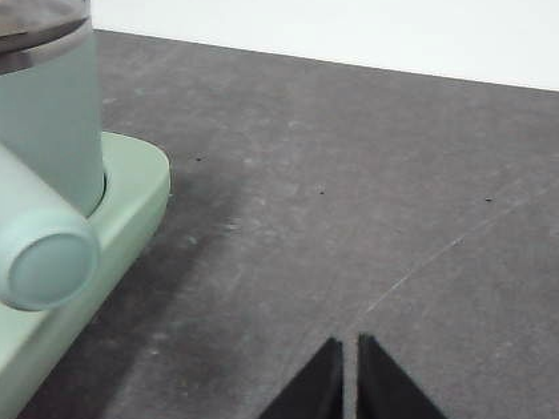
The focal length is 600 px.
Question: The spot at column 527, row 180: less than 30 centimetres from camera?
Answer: no

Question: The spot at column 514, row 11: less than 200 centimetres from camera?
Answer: yes

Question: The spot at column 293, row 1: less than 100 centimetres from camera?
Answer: yes

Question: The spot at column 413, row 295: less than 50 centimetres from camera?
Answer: yes

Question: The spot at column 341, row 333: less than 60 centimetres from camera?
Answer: yes

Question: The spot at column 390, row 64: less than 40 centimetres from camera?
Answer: no

